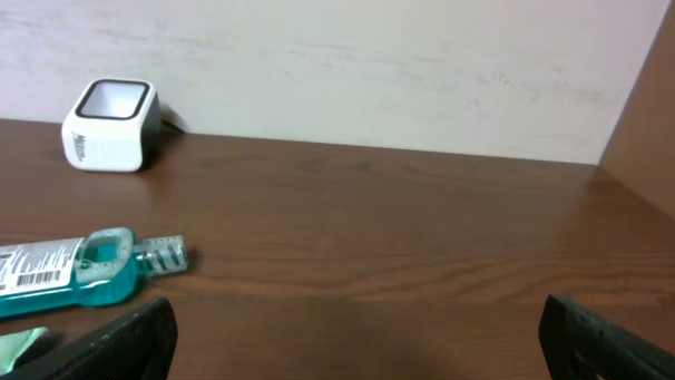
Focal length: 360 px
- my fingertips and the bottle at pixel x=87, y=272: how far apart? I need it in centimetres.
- 25.6 cm
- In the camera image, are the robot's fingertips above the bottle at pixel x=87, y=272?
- no
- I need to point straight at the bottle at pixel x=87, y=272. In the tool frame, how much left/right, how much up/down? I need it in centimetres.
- 19.5 cm to the left / 8.6 cm down
